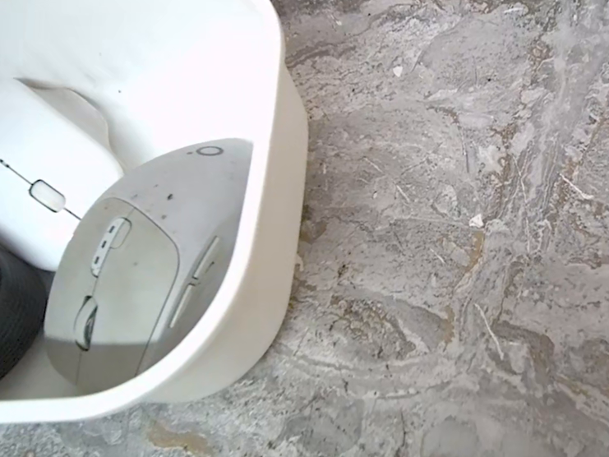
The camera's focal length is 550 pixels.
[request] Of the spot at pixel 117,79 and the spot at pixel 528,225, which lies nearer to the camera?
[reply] The spot at pixel 528,225.
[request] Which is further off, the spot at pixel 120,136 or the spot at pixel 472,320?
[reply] The spot at pixel 120,136.
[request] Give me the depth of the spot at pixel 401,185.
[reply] 250mm.
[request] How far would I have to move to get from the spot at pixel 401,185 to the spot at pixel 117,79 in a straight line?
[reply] 161mm.
